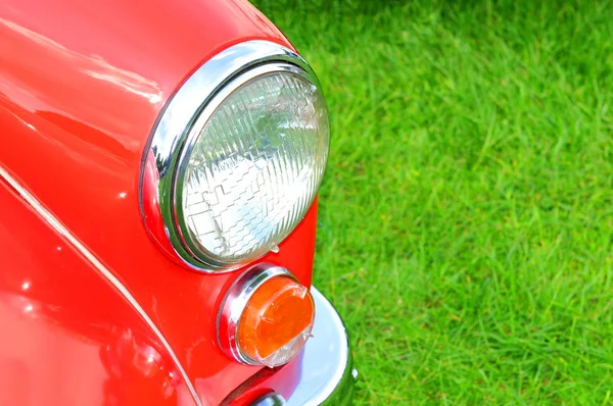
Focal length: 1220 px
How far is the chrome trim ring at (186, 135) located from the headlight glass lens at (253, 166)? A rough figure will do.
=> 78 millimeters
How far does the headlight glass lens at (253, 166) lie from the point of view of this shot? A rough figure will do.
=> 996 millimeters
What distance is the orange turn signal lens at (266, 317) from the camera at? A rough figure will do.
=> 1047 millimeters
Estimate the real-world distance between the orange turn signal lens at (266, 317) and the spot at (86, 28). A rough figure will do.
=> 289 millimeters
